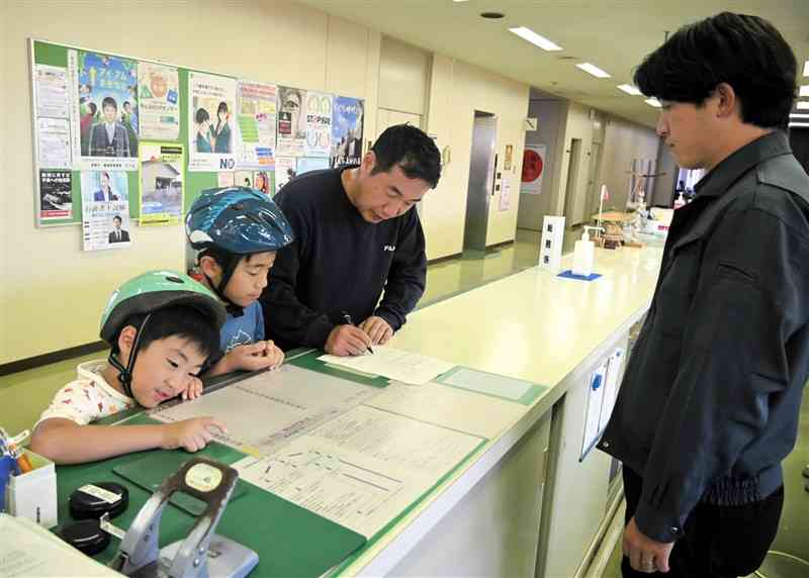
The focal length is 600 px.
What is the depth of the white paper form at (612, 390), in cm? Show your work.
Endpoints: (614, 350), (601, 433)
Physical size ≈ 31.7 cm
Size in the image = √((614 - 601)² + (433 - 350)²) = 84 px
Distance from the camera = focal length × physical size / size in the image = 600 × 31.7 / 84 = 226.4 cm
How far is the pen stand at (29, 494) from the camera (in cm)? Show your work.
Endpoints: (31, 451), (31, 521)
Physical size ≈ 9.3 cm
Size in the image = 521 - 451 = 70 px
Distance from the camera = focal length × physical size / size in the image = 600 × 9.3 / 70 = 79.7 cm
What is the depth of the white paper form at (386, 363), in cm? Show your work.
Endpoints: (318, 357), (453, 367)
Physical size ≈ 35.9 cm
Size in the image = √((453 - 318)² + (367 - 357)²) = 135 px
Distance from the camera = focal length × physical size / size in the image = 600 × 35.9 / 135 = 159.6 cm
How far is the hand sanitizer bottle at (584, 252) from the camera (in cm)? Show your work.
Endpoints: (589, 226), (581, 277)
Physical size ≈ 27.2 cm
Size in the image = √((589 - 581)² + (277 - 226)²) = 52 px
Distance from the camera = focal length × physical size / size in the image = 600 × 27.2 / 52 = 313.8 cm
